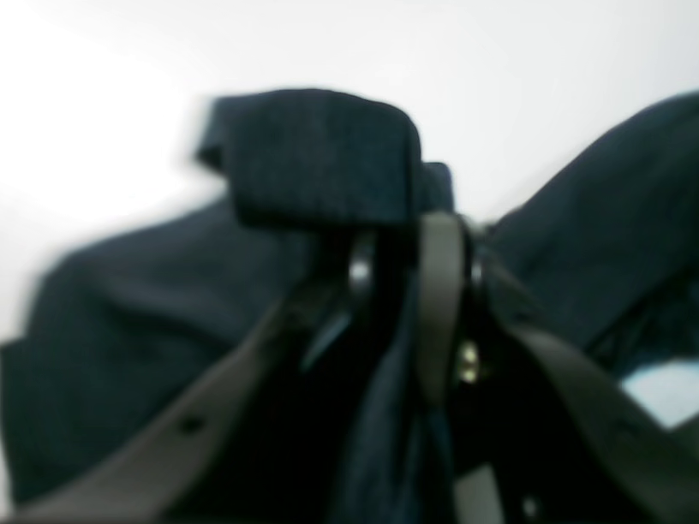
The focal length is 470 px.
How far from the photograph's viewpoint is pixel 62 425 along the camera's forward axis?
0.188 m

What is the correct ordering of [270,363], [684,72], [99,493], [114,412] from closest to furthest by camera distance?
[99,493] → [270,363] → [114,412] → [684,72]

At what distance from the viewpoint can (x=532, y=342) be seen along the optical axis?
76 mm

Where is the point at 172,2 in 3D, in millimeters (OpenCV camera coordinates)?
(-81, -121, 234)

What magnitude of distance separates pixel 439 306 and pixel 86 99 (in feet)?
0.653

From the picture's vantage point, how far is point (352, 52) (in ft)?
0.814

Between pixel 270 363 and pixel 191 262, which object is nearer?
pixel 270 363

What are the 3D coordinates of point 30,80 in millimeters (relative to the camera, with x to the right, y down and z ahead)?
(-135, -77, 220)

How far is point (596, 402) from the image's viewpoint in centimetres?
6.2

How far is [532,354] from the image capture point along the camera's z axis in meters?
0.073

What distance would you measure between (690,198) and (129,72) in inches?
11.04

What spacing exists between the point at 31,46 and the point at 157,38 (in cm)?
5.0

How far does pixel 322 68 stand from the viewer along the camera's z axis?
0.244m

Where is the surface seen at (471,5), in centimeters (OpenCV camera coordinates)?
(7.0, -14.6, 26.3)

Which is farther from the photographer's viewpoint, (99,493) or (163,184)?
(163,184)

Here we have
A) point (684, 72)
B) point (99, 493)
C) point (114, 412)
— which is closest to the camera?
point (99, 493)

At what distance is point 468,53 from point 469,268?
203 mm

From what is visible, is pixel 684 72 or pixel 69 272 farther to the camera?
pixel 684 72

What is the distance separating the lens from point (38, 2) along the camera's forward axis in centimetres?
22.5

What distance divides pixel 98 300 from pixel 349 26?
17.8 cm

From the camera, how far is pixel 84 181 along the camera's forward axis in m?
0.217

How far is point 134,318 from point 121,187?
0.200 feet

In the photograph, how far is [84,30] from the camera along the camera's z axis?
0.227 meters
